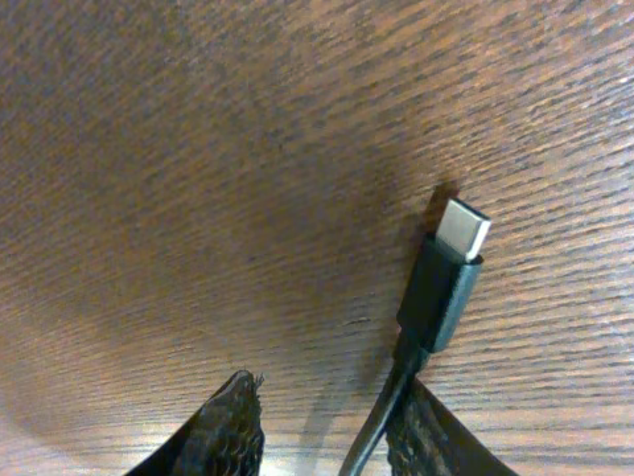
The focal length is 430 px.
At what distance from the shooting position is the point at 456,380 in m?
0.09

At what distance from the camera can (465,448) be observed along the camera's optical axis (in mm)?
61

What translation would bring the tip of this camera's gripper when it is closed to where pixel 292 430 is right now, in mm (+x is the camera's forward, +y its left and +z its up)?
(32, 10, -22)

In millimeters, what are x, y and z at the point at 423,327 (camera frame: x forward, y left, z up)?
(78, -20, -16)

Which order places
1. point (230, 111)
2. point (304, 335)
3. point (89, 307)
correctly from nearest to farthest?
point (230, 111) → point (304, 335) → point (89, 307)

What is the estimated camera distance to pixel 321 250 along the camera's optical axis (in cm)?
8.9

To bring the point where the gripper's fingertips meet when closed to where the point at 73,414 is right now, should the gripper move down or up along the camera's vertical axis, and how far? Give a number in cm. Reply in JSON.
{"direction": "down", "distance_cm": 3.9}

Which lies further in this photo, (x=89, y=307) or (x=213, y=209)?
(x=89, y=307)

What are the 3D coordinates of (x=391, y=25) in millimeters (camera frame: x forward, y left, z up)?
(63, -11, 31)

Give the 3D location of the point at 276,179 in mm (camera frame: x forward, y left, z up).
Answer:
(84, 8, 11)

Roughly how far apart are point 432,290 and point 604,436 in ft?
0.17

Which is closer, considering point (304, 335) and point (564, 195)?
point (564, 195)

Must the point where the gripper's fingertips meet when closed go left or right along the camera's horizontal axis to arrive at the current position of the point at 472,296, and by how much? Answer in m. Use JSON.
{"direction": "right", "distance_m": 0.027}

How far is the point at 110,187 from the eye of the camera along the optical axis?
0.336 feet

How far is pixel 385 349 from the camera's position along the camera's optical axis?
96mm

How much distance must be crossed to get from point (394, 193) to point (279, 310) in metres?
0.04

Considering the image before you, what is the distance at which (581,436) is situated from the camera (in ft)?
0.29

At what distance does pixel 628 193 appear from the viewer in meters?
0.06

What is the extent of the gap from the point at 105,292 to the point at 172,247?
36 mm

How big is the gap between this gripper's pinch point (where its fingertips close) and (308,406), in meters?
0.03

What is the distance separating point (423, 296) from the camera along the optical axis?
77 millimetres

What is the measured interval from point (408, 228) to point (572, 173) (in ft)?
0.09

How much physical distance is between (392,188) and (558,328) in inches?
1.61

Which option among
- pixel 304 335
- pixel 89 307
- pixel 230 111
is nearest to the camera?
pixel 230 111

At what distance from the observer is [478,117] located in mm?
65

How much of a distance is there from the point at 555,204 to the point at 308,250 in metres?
0.05

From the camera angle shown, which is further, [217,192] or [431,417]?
[217,192]
